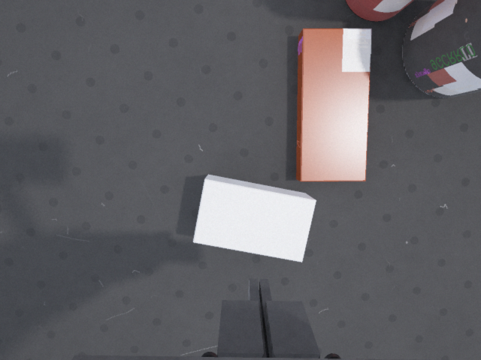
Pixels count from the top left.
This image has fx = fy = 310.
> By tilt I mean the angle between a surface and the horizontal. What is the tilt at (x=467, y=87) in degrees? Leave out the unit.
90
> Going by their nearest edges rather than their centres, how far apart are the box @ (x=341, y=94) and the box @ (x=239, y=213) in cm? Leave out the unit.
1.0
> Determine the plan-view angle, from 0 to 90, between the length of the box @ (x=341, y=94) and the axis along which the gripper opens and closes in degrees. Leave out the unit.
89
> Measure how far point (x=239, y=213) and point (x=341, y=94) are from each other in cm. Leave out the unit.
11.7
